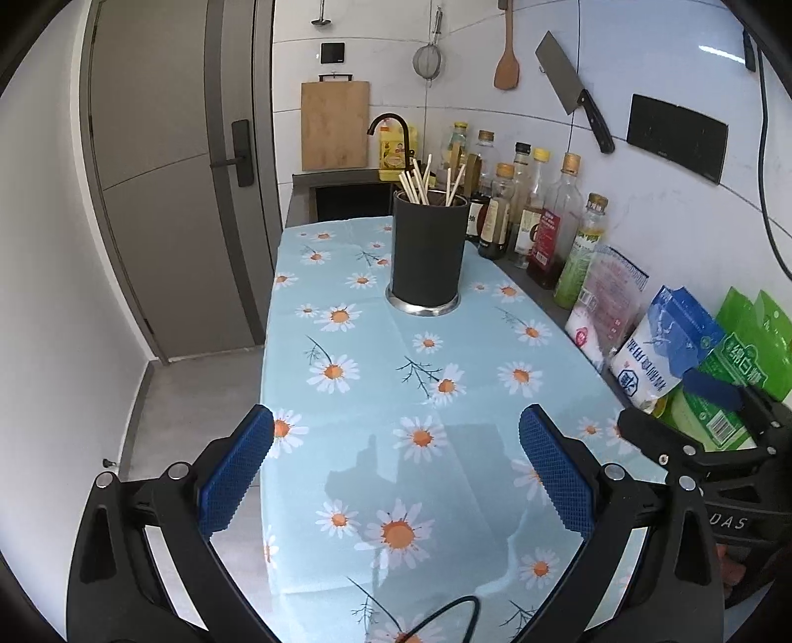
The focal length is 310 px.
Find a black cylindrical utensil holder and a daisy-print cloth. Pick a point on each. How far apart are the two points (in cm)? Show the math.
Black cylindrical utensil holder: at (427, 233), depth ≈ 37.3 cm
Daisy-print cloth: at (405, 498), depth ≈ 24.0 cm
Difference across the image ≈ 27.1 cm
Depth difference = 37.3 − 24.0 = 13.3 cm
Straight-line distance = √(difference across the image² + depth difference²) = √(27.1² + 13.3²) = 30.2 cm
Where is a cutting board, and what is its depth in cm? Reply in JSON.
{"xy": [334, 108], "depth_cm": 90.4}
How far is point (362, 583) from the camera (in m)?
0.175
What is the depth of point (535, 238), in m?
0.530
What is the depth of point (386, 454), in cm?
27.6
